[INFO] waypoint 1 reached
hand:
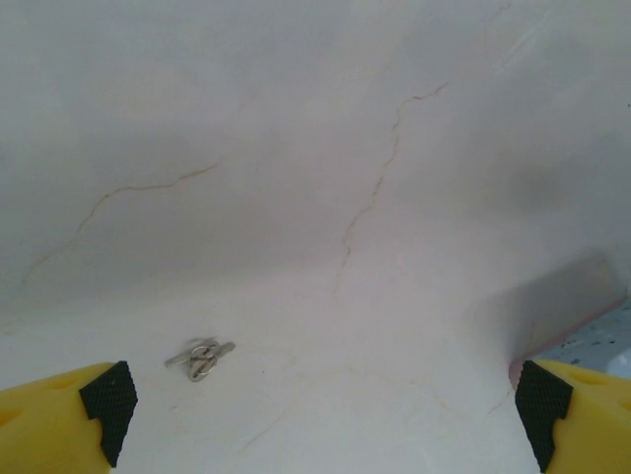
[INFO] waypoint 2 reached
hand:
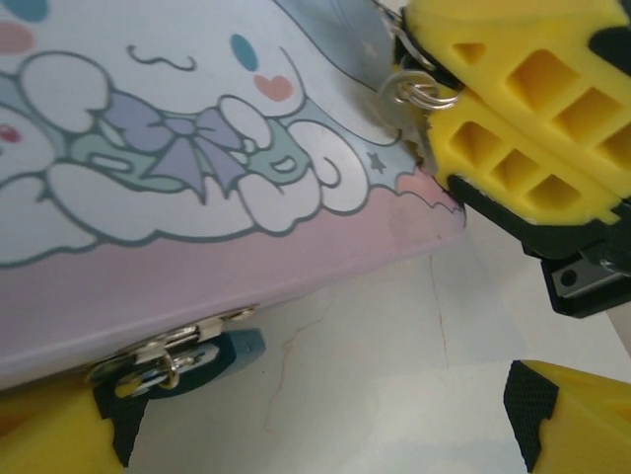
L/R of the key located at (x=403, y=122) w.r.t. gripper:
right
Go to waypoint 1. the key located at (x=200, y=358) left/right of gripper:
left
